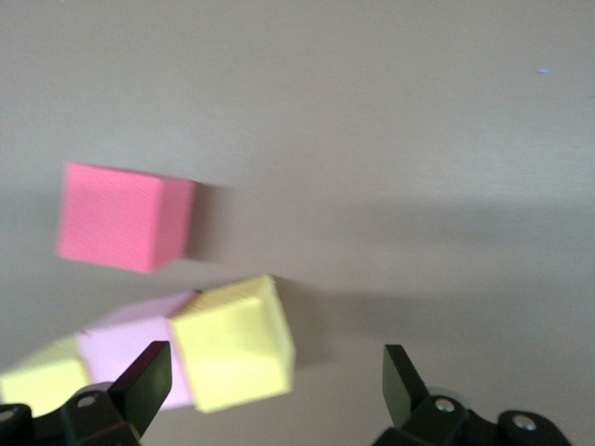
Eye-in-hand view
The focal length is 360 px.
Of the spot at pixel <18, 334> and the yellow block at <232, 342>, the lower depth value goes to the yellow block at <232, 342>.
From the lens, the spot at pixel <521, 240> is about 272 mm away.
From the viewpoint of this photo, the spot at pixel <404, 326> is 282 mm away.
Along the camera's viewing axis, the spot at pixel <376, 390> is 288 mm out.
